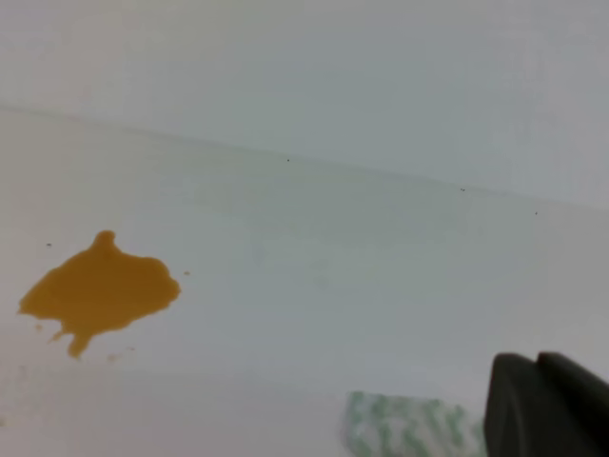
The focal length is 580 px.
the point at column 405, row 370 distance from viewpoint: 15 inches
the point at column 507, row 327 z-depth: 17 inches
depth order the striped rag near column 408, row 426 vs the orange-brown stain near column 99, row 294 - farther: The orange-brown stain
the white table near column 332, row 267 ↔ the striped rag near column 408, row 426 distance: 6 inches
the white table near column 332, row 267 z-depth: 18 inches
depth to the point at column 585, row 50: 20 inches
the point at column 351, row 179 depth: 23 inches
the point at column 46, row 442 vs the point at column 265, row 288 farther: The point at column 265, row 288
